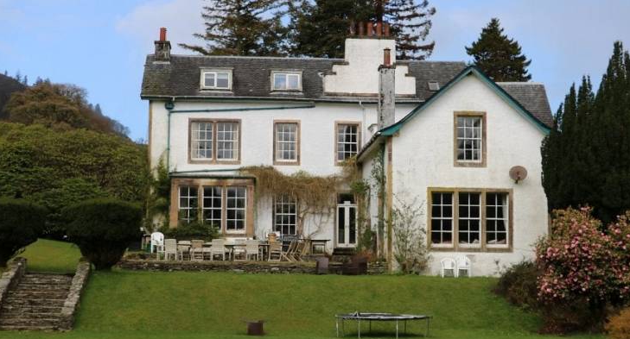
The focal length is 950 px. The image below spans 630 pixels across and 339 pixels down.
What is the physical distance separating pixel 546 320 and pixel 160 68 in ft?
65.5

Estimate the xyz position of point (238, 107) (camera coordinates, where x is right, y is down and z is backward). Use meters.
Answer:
(-2.91, -2.35, -36.03)

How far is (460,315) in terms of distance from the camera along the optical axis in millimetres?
23025

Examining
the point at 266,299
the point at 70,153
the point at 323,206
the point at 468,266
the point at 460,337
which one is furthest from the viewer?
the point at 70,153

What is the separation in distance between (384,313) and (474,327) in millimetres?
2282

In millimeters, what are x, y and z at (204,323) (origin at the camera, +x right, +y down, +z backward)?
(-2560, 3582, -22006)

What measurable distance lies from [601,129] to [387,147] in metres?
7.22

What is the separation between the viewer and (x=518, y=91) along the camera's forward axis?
36865mm

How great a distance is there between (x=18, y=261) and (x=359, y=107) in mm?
15479

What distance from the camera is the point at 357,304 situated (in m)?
23.7

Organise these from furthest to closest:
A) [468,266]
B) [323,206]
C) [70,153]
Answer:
[70,153] → [323,206] → [468,266]

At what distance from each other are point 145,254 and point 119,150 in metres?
14.9

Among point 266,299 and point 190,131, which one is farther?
point 190,131

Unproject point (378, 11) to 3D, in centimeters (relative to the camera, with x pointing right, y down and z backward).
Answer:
(380, -953, -5719)

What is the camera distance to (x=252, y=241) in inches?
1207

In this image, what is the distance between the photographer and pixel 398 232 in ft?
97.5

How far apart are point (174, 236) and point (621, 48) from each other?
16504mm

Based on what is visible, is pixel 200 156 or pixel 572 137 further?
pixel 200 156

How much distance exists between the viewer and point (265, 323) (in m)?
22.0

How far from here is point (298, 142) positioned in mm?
35921

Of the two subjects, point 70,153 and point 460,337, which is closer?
point 460,337

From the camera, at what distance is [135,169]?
4391cm

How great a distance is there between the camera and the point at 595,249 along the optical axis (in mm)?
21419
